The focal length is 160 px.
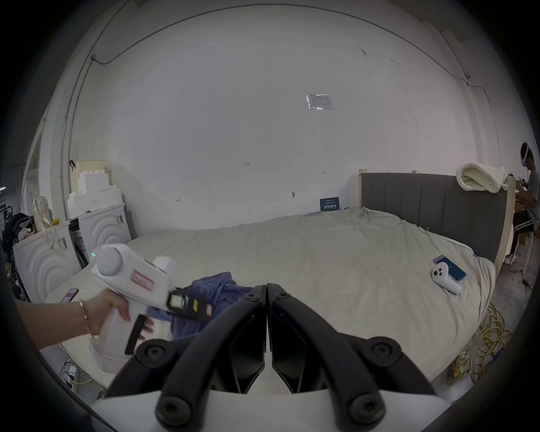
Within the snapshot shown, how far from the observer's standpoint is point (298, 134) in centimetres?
116.4

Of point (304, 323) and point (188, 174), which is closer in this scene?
point (304, 323)

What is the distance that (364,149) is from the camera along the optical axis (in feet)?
3.936

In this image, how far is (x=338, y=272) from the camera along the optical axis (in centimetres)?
48.1

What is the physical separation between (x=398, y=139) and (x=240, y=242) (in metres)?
1.784

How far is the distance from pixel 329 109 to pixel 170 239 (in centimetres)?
165.0

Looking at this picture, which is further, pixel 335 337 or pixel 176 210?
pixel 176 210

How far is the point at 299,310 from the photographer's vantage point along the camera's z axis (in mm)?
71

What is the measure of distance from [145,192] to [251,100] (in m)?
1.259

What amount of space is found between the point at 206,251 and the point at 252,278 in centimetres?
36.6

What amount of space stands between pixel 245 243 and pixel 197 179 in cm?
75.4

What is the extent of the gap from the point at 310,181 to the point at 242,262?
89.4 cm

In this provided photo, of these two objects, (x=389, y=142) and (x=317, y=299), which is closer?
(x=317, y=299)

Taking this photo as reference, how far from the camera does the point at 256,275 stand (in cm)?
53.3

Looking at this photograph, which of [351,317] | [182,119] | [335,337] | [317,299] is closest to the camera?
[335,337]

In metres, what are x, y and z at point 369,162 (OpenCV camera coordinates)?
(0.903, -0.491, 1.229)

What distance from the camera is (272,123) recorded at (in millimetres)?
1135

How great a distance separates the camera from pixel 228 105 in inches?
42.47

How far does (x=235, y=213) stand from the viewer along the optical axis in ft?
4.199

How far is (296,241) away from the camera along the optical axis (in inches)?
30.59

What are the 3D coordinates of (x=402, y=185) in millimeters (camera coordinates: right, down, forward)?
(754, -177, 696)

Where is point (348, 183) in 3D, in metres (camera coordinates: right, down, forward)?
(0.681, -0.284, 1.267)

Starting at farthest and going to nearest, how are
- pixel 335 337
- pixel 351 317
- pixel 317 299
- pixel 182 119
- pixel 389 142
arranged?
pixel 389 142, pixel 182 119, pixel 317 299, pixel 351 317, pixel 335 337
